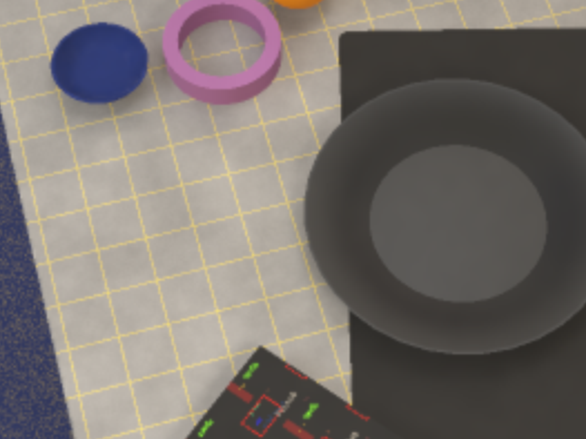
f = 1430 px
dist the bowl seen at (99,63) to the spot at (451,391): 0.42 metres.
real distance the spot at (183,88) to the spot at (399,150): 0.19 metres.
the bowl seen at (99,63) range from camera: 1.26 metres.
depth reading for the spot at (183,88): 1.25 metres.
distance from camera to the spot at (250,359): 1.11 metres.
